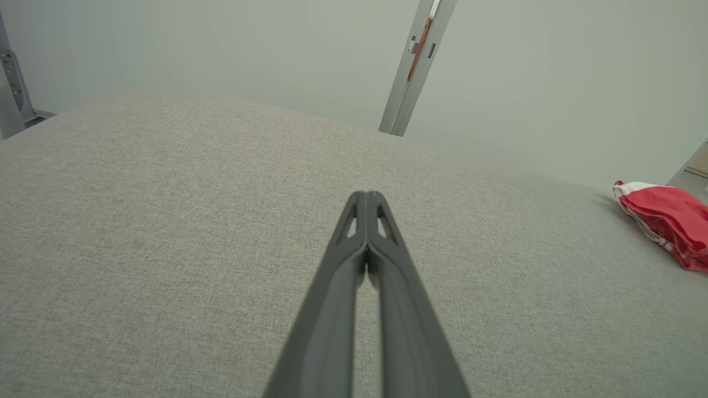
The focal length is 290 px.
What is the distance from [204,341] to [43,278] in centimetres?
11.6

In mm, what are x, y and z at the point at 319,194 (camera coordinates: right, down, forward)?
(-36, -6, 310)

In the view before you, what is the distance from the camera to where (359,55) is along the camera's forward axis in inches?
28.06

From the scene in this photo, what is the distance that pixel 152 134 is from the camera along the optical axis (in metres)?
0.329

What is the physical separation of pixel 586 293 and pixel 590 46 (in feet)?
2.353

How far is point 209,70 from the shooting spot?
0.735 metres

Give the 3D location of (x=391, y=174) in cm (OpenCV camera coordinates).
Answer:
(4.9, -3.3, 37.7)

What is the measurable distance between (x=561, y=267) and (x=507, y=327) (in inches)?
5.07

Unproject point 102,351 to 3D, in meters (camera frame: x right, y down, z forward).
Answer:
(-0.147, 0.090, 0.168)

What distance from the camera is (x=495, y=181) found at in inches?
17.68

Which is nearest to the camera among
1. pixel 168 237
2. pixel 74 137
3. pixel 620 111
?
pixel 168 237

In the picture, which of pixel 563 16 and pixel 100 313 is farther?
pixel 563 16

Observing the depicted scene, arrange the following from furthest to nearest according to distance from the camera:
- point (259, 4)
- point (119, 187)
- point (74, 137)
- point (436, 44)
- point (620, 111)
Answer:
point (620, 111), point (436, 44), point (259, 4), point (74, 137), point (119, 187)

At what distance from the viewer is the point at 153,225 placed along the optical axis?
23.4cm

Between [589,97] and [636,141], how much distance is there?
253mm

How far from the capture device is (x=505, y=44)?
2.271 ft

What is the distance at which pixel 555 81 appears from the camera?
74.2 cm

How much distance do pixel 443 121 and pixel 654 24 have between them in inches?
22.05

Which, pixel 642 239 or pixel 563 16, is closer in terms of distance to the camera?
pixel 642 239

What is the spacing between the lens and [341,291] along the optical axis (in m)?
0.068

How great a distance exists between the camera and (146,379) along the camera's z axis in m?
0.165

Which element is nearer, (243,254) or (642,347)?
(243,254)

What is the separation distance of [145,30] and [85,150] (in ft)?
1.912
